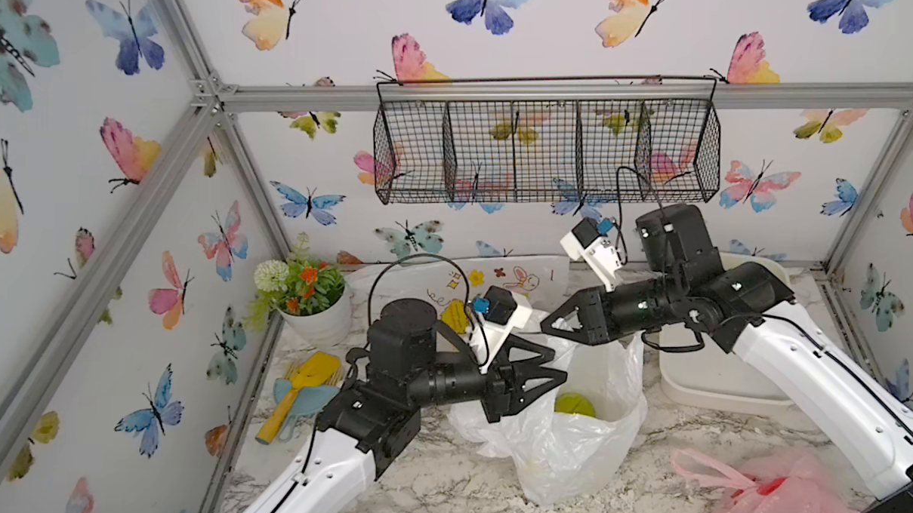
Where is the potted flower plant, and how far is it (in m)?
(305, 292), 0.976 m
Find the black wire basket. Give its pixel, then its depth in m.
(450, 141), 0.997 m
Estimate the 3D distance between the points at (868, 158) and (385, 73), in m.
0.880
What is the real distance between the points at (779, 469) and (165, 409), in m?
0.909
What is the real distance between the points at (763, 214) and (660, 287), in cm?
66.2
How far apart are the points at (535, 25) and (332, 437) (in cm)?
69.6
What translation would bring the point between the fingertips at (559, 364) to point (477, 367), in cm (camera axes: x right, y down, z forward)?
-9.4, -0.1, -5.8
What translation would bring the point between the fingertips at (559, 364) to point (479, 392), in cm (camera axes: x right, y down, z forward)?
-9.2, 2.8, -5.5
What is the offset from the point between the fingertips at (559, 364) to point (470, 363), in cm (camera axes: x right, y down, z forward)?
-10.2, -0.5, -5.7
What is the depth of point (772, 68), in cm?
94.2
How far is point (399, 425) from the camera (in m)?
0.564
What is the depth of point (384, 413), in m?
0.561
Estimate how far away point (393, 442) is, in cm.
55.7
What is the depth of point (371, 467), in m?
0.537
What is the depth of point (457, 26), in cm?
88.4
